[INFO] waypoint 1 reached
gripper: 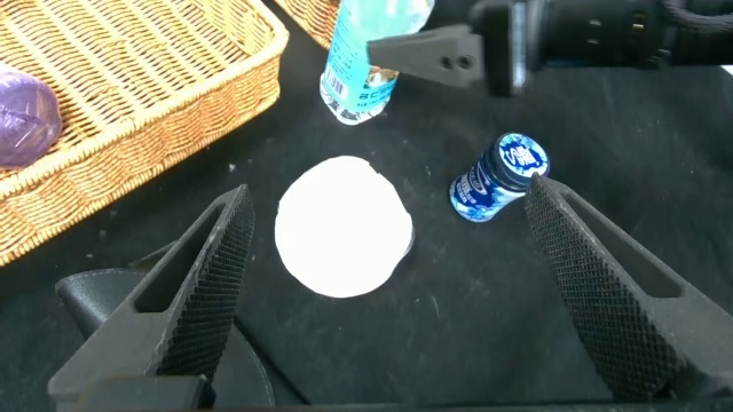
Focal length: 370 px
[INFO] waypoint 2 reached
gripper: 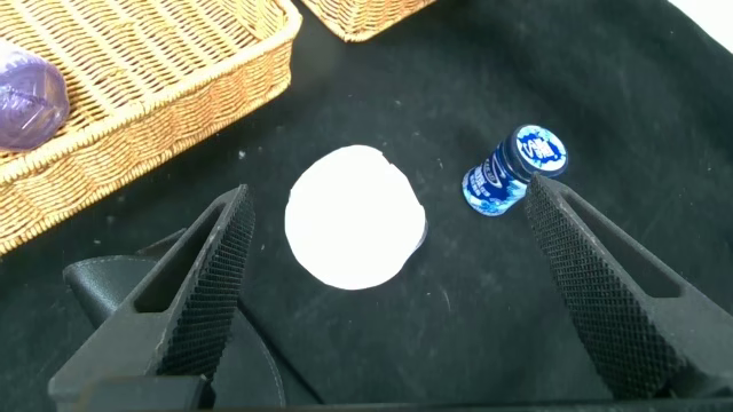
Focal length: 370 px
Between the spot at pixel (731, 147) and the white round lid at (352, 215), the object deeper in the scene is the spot at pixel (731, 147).
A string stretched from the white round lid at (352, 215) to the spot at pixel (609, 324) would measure 0.20 metres.
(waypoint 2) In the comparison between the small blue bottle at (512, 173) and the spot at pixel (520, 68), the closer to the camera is the small blue bottle at (512, 173).
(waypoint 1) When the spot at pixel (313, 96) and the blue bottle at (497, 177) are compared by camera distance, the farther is the spot at pixel (313, 96).
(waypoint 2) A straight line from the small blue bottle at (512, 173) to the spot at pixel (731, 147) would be 0.42 metres long.
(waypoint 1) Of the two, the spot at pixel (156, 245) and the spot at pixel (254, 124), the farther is the spot at pixel (254, 124).
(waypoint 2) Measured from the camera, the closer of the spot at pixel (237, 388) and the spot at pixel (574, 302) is the spot at pixel (574, 302).
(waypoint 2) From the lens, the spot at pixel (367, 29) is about 0.37 metres away.
